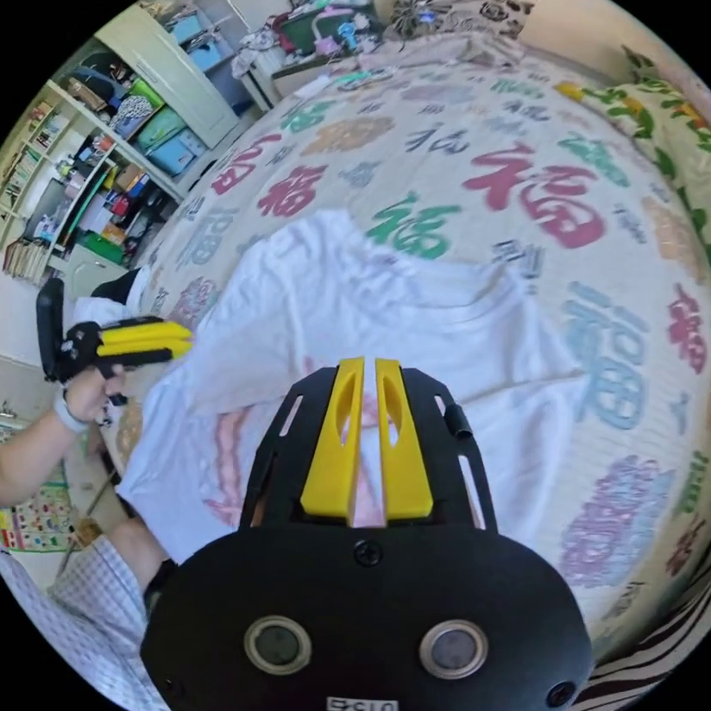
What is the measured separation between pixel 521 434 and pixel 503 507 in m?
0.080

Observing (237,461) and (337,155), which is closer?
(237,461)

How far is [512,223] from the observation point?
0.806 feet

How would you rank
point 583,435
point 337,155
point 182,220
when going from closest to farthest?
1. point 583,435
2. point 337,155
3. point 182,220

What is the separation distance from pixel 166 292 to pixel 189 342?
0.675ft

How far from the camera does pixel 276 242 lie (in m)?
0.361

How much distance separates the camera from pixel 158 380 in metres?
0.396

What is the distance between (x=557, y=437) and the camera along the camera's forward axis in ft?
0.611

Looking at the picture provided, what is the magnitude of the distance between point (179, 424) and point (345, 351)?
1.087ft

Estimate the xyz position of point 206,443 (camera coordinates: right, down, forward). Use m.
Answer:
(-0.232, 0.131, 0.319)

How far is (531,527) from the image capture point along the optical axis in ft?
0.564

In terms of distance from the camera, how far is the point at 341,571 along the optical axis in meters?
0.039

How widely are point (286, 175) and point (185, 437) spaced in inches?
20.86

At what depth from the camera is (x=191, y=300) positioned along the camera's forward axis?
1.323 ft

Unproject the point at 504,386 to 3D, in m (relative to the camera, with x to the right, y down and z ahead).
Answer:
(0.152, 0.030, 0.216)

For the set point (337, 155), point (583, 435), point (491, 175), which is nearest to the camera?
point (583, 435)

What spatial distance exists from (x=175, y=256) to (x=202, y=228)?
98 millimetres

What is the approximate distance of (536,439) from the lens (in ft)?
0.637

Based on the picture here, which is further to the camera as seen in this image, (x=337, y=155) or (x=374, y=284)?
(x=337, y=155)

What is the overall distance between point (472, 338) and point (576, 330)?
13.1 centimetres

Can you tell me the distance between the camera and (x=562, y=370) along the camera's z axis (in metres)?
0.199

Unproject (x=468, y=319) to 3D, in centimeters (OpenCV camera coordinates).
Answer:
(12.2, -4.0, 24.1)
